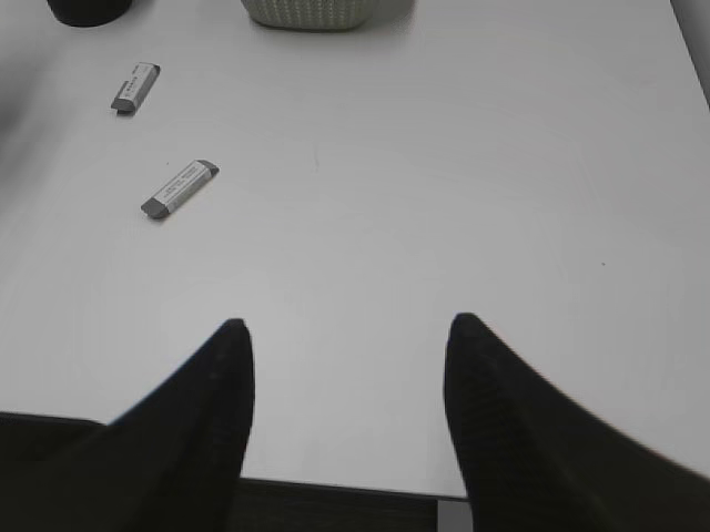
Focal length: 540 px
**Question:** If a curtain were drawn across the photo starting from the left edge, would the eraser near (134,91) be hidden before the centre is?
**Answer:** yes

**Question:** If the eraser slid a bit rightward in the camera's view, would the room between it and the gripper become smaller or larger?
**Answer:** smaller

